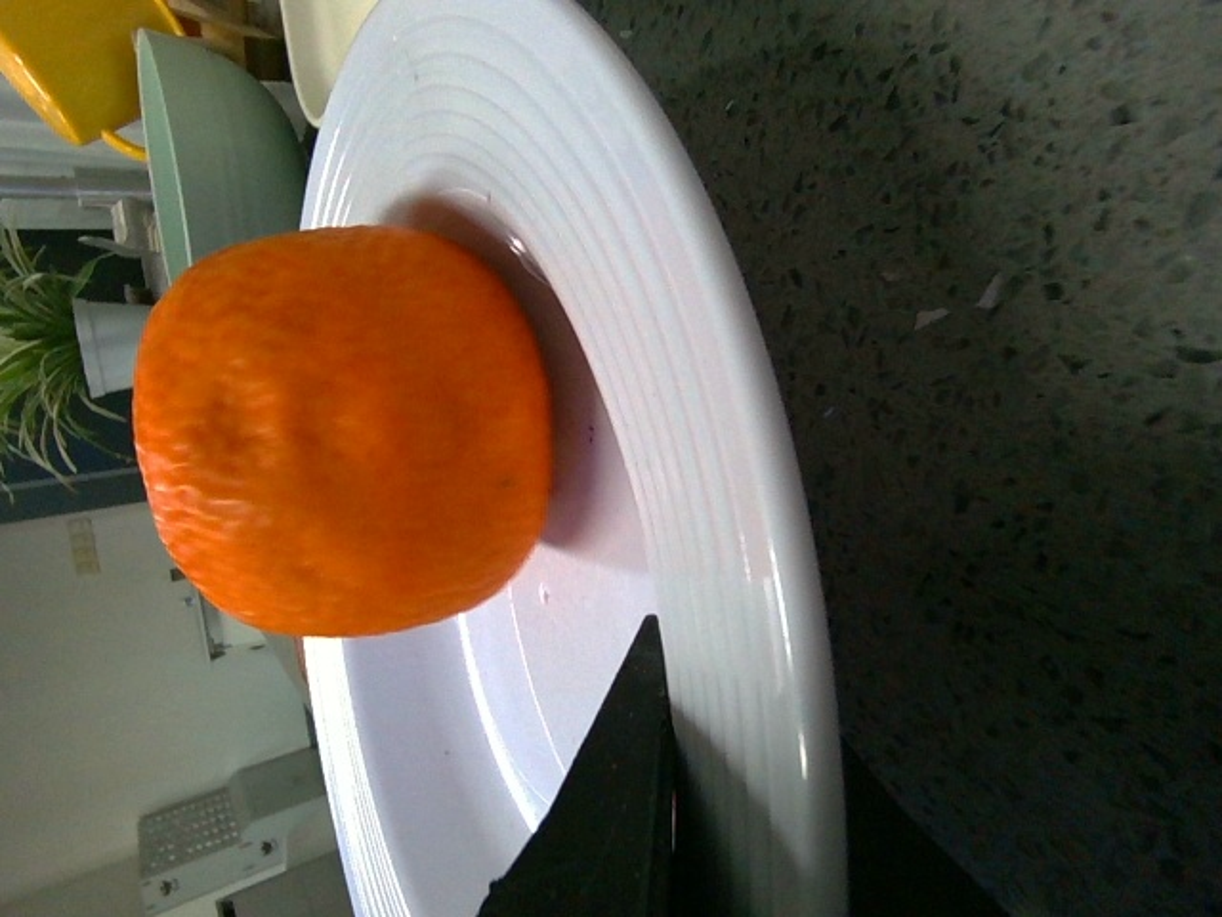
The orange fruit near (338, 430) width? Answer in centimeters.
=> 6.4 centimetres.
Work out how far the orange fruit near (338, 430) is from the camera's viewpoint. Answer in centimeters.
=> 11.2 centimetres.
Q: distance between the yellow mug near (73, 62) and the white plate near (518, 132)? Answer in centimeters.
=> 36.4 centimetres.
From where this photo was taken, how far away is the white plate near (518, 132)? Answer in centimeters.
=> 9.4 centimetres.
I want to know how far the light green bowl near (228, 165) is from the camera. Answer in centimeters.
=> 28.3 centimetres.
